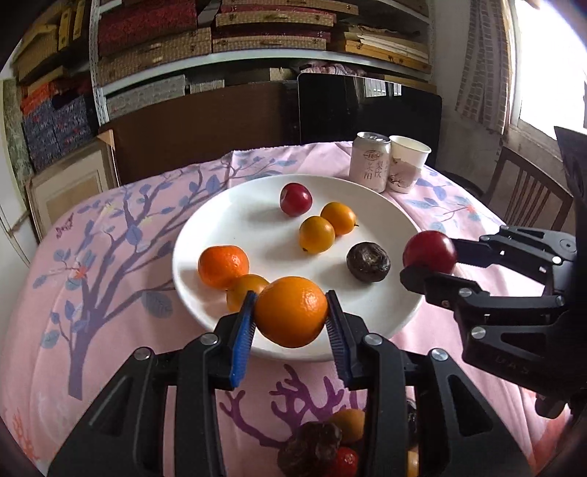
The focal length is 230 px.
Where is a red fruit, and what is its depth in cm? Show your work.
Position in the image: (294, 199)
Edges: (286, 184), (302, 213)
Span in pixels = sqrt((302 - 286)**2 + (213 - 184)**2) = 33 px
Real span ~ 4.0 cm
Depth = focal length * real span / span in pixels = 230 * 4.0 / 33 = 27.9 cm
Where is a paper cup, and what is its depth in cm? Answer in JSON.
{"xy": [408, 153], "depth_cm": 29.0}
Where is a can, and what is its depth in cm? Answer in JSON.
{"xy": [369, 156], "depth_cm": 29.8}
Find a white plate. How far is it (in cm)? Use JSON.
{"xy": [245, 216], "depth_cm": 27.8}
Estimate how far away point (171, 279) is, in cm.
21.4
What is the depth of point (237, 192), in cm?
28.6
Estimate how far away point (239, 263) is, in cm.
18.2
